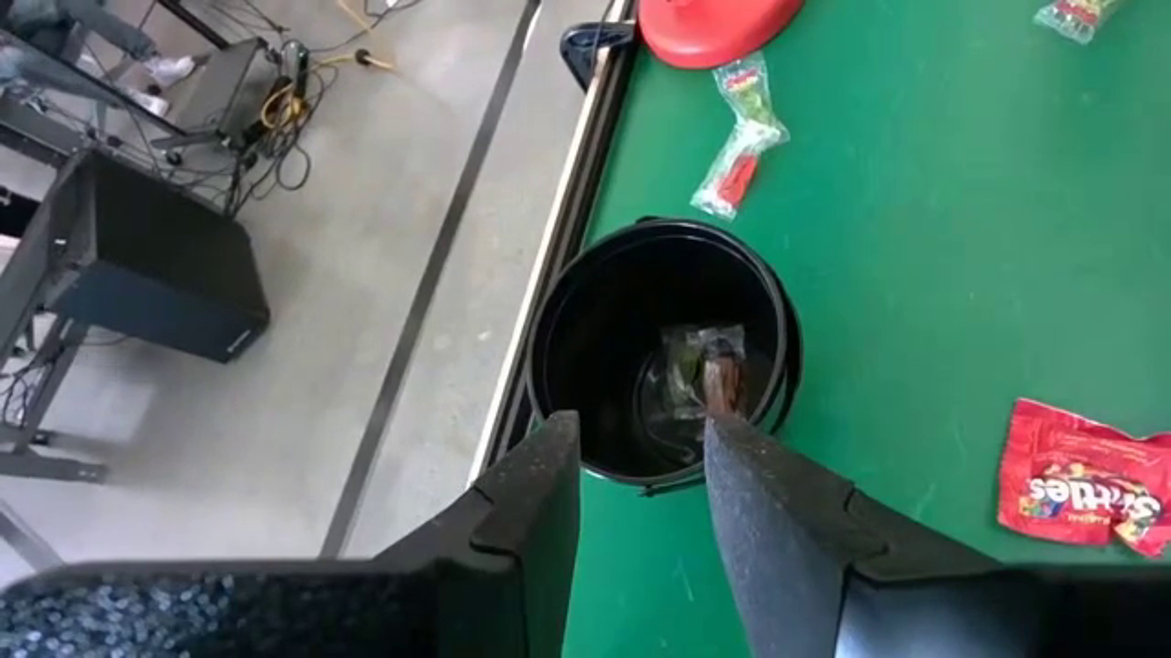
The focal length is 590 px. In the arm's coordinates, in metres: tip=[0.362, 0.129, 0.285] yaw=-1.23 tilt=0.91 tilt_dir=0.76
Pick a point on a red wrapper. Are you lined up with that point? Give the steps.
Red wrapper: at (1084, 474)
Where the gripper would land if lowered straight down: (841, 562)
Gap right in the image ≈ 0.121 m
Gap up in the image ≈ 0.034 m
Image right, in the arm's axes = (cos(yaw), sin(yaw)) = (cos(-1.23), sin(-1.23)) = (0.334, -0.942)
Image up, in the arm's axes = (-sin(yaw), cos(yaw)) = (0.942, 0.334)
Move = gap right × image right + gap up × image up = 0.121 × (0.334, -0.942) + 0.034 × (0.942, 0.334) = (0.072, -0.103) m
New position = tip + move = (0.362, 0.129) + (0.072, -0.103) = (0.434, 0.026) m
Distance to move = √(0.072² + (-0.103)²) = 0.126 m
Lined up (within 0.02 m)? 0.126 ≥ 0.02, so no
